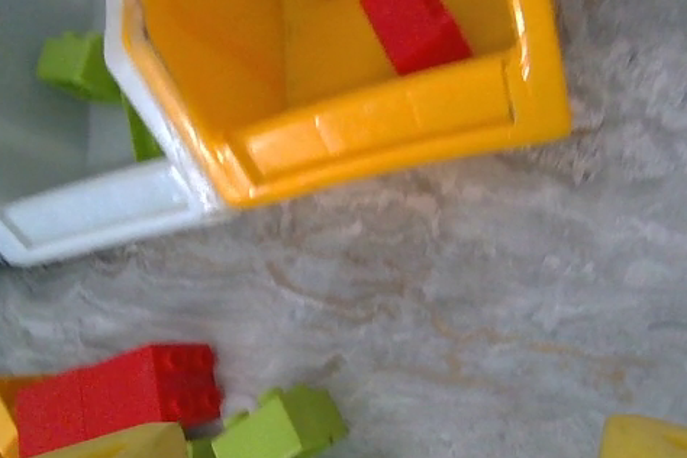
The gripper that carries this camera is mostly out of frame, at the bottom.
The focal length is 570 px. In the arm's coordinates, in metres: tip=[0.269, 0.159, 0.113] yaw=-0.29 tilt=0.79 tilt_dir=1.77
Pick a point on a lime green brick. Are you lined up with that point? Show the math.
Lime green brick: at (264, 442)
Going straight down, the gripper lands at: (525, 407)
Offset right in the image ≈ -0.078 m
Offset up in the image ≈ -0.010 m
Image right, in the arm's axes = (cos(yaw), sin(yaw)) = (cos(-0.29), sin(-0.29)) = (0.958, -0.286)
Image up, in the arm's axes = (-sin(yaw), cos(yaw)) = (0.286, 0.958)
Move = offset right × image right + offset up × image up = -0.078 × (0.958, -0.286) + (-0.010) × (0.286, 0.958) = (-0.078, 0.013) m
Target = tip + move = (0.269, 0.159) + (-0.078, 0.013) = (0.191, 0.172) m
Distance to move = √((-0.078)² + 0.013²) = 0.079 m
Lined up (within 0.02 m)? 0.079 ≥ 0.02, so no
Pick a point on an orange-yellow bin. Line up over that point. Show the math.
Orange-yellow bin: at (274, 80)
Going straight down, the gripper lands at: (525, 407)
Offset right in the image ≈ -0.087 m
Offset up in the image ≈ 0.126 m
Image right, in the arm's axes = (cos(yaw), sin(yaw)) = (cos(-0.29), sin(-0.29)) = (0.958, -0.286)
Image up, in the arm's axes = (-sin(yaw), cos(yaw)) = (0.286, 0.958)
Move = offset right × image right + offset up × image up = -0.087 × (0.958, -0.286) + 0.126 × (0.286, 0.958) = (-0.047, 0.146) m
Target = tip + move = (0.269, 0.159) + (-0.047, 0.146) = (0.222, 0.305) m
Distance to move = √((-0.047)² + 0.146²) = 0.153 m
Lined up before moving (within 0.02 m)? 0.153 ≥ 0.02, so no
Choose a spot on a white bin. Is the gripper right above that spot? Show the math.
White bin: at (35, 167)
Going straight down, the gripper lands at: (525, 407)
Offset right in the image ≈ -0.206 m
Offset up in the image ≈ 0.104 m
Image right, in the arm's axes = (cos(yaw), sin(yaw)) = (cos(-0.29), sin(-0.29)) = (0.958, -0.286)
Image up, in the arm's axes = (-sin(yaw), cos(yaw)) = (0.286, 0.958)
Move = offset right × image right + offset up × image up = -0.206 × (0.958, -0.286) + 0.104 × (0.286, 0.958) = (-0.168, 0.159) m
Target = tip + move = (0.269, 0.159) + (-0.168, 0.159) = (0.101, 0.318) m
Distance to move = √((-0.168)² + 0.159²) = 0.231 m
Lined up (within 0.02 m)? 0.231 ≥ 0.02, so no
